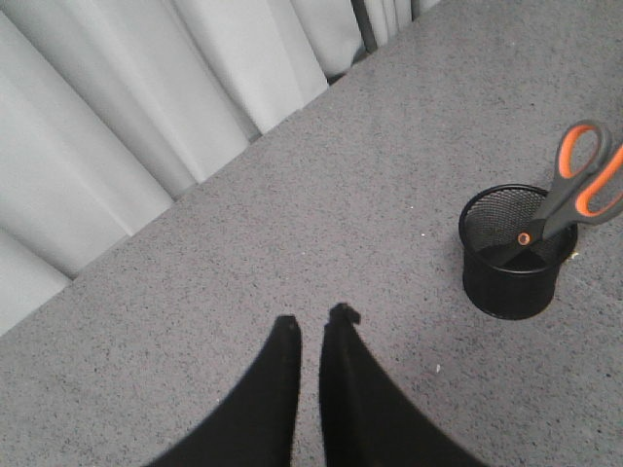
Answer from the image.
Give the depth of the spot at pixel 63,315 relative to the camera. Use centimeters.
The spot at pixel 63,315 sits about 56.9 centimeters away.
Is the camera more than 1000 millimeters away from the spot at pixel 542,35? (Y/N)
N
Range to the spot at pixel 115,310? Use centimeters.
55.6 centimeters from the camera.
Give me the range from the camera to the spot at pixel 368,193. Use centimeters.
The depth is 57.2 centimeters.
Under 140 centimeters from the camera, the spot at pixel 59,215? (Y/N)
Y
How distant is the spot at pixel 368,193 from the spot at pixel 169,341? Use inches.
I'd say 11.0 inches.
